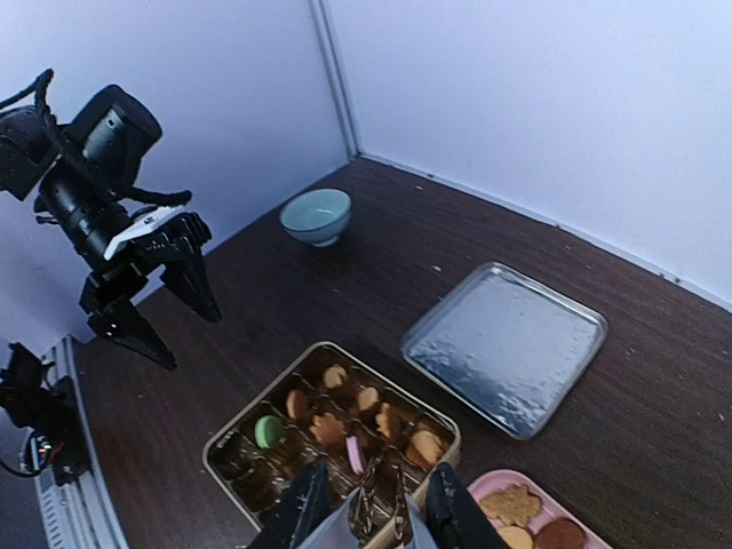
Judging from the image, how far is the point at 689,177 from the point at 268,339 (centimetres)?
57.7
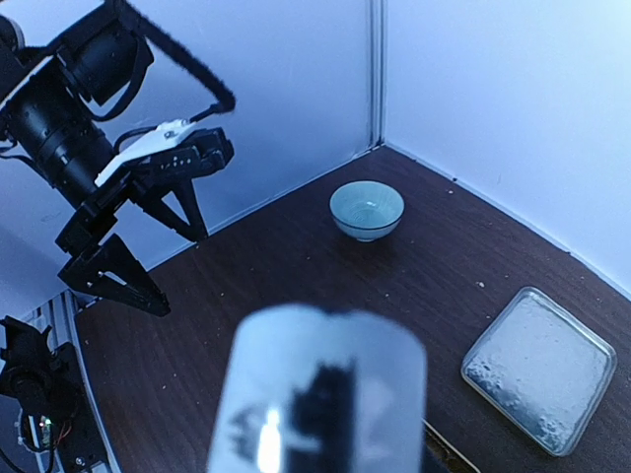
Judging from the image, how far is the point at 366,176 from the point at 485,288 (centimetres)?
31.4
